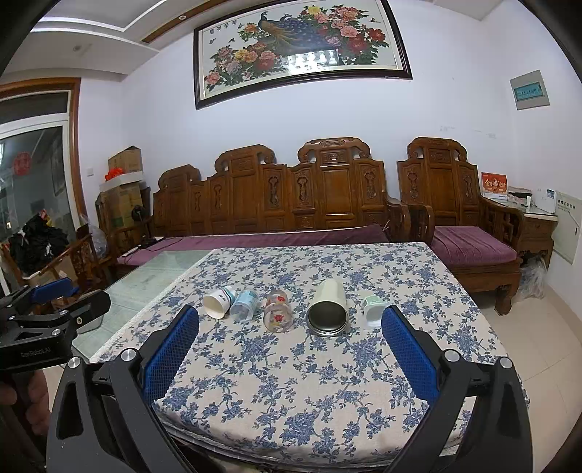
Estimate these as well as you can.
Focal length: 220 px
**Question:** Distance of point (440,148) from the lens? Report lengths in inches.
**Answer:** approximately 49.5 inches

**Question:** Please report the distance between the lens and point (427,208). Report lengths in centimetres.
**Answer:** approximately 89.8 centimetres

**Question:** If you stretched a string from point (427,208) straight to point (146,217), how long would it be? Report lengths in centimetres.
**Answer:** approximately 225.5 centimetres

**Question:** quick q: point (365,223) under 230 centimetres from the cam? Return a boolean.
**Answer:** true

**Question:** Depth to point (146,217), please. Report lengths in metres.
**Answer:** approximately 1.852 metres

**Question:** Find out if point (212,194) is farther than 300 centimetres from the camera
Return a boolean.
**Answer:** false

